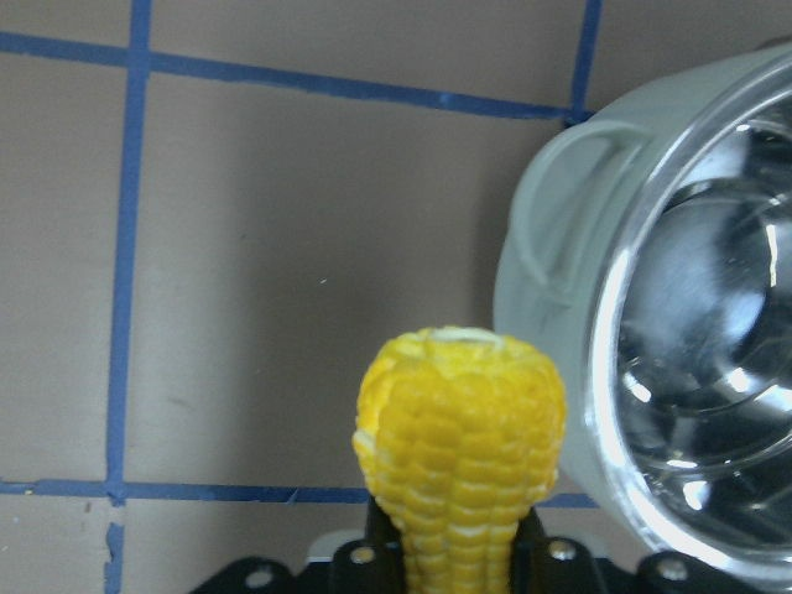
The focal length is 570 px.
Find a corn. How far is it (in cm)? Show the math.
Pixel: (458, 438)
Opposite edges: (354, 448), (556, 476)
Size in the image = sqrt((556 - 354)**2 + (476 - 448)**2) = 204 px
True size ~ 4.7 cm
Distance = focal length * true size / size in the image = 570 * 4.7 / 204 = 13.1 cm
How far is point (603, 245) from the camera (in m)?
0.23
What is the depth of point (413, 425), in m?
0.12
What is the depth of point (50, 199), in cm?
31.1
